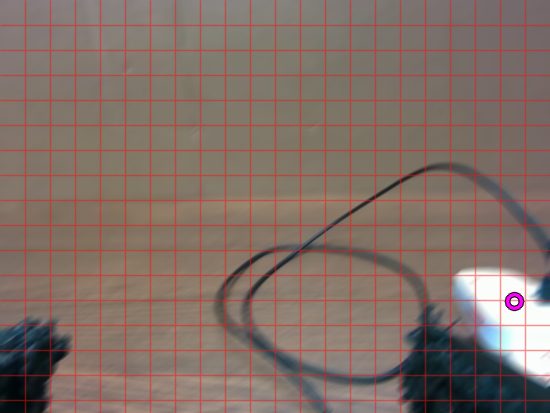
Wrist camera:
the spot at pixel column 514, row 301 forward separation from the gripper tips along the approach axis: 15.7 centimetres
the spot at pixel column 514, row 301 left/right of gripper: right
